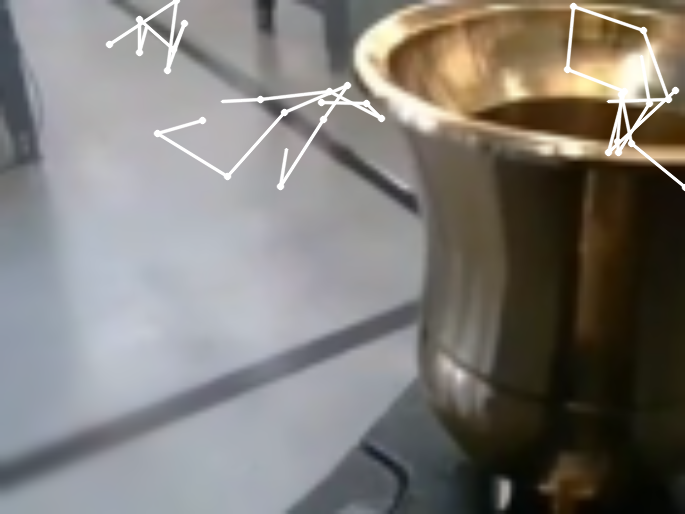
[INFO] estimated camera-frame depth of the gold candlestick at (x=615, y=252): 6cm
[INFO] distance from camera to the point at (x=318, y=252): 234cm
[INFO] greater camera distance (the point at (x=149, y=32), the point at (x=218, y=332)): The point at (x=149, y=32)
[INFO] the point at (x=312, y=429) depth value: 178cm
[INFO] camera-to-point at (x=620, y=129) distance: 9cm
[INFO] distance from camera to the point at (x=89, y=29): 396cm
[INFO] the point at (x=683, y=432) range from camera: 7cm
